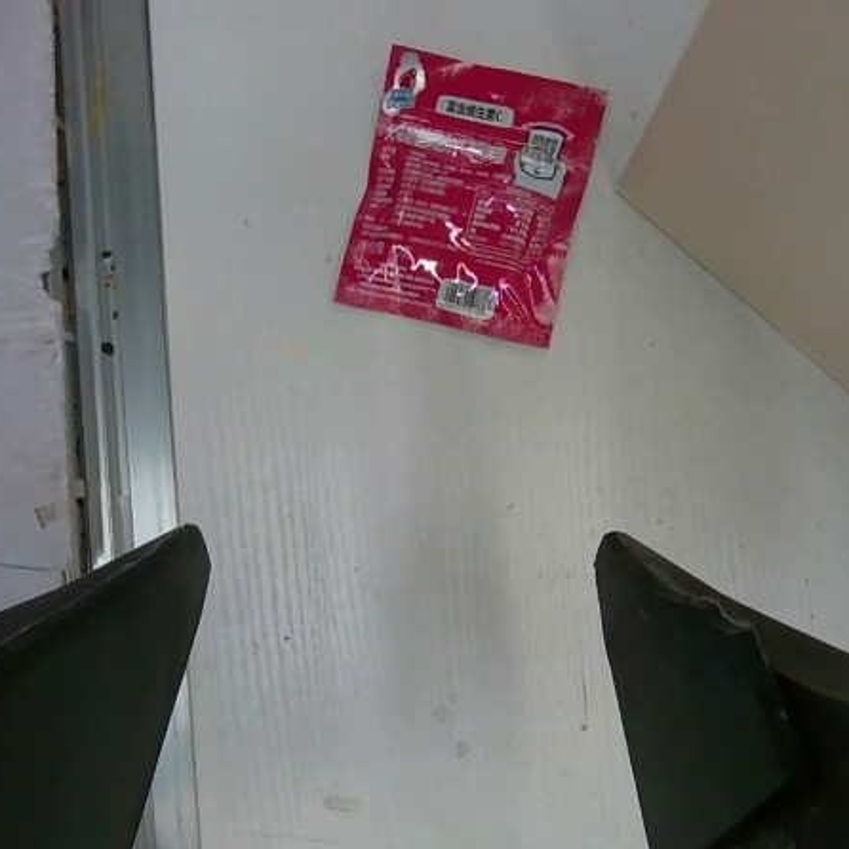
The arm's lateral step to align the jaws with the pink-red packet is 1.0 inches to the right.
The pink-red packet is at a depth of 11.9 inches.
